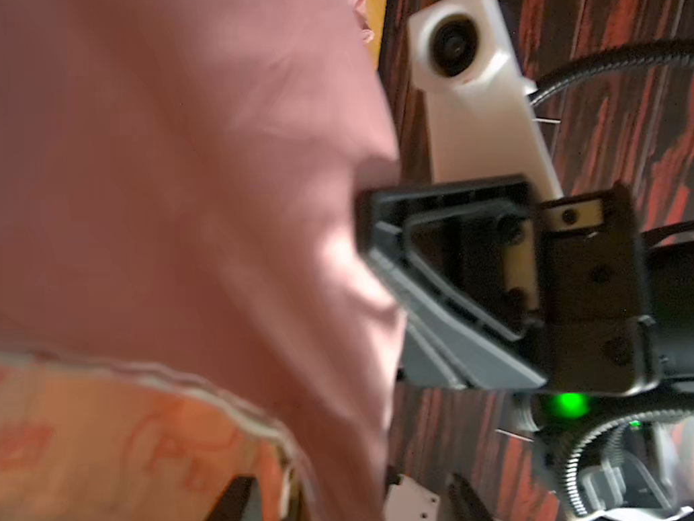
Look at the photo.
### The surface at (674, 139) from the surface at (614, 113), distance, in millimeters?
about 78 mm

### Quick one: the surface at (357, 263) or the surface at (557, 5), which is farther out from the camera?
the surface at (557, 5)

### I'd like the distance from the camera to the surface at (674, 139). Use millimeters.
about 581 mm

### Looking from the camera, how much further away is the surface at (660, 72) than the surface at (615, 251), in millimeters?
about 430 mm

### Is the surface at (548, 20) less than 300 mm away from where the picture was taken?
nope

